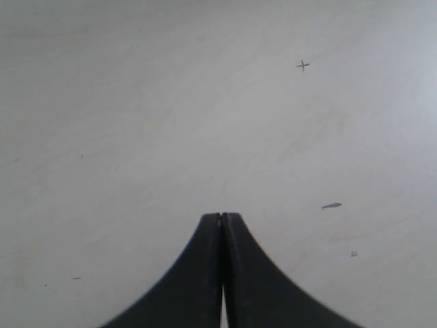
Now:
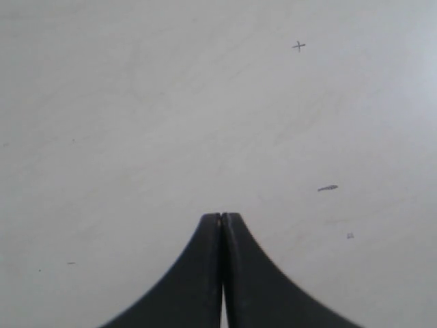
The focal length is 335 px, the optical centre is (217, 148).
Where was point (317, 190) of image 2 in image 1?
[321, 208]
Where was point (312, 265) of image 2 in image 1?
[316, 283]
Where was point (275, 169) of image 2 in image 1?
[279, 186]
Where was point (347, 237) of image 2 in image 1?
[351, 255]
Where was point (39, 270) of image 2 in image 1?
[46, 284]
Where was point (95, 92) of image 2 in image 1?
[104, 109]
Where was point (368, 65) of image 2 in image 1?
[371, 84]
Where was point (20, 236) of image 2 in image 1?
[27, 249]
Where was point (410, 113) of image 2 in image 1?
[413, 132]
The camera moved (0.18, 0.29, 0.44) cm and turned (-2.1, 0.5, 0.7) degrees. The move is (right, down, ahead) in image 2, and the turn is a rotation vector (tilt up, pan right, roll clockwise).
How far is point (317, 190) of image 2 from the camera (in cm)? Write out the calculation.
Same point in image 1: (321, 208)
Lens distortion: small
Corrected for the turn = (321, 208) rotated by (2.1, -0.5, -0.7) degrees = (318, 194)
Shift in y = 194 - 190 = 4 px, too small to triangulate
Estimated depth ~ 22.4 cm
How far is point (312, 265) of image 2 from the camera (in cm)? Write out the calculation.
Same point in image 1: (316, 283)
Lens distortion: small
Corrected for the turn = (316, 283) rotated by (2.1, -0.5, -0.7) degrees = (313, 267)
Shift in y = 267 - 265 = 2 px, too small to triangulate
Estimated depth ~ 21.1 cm
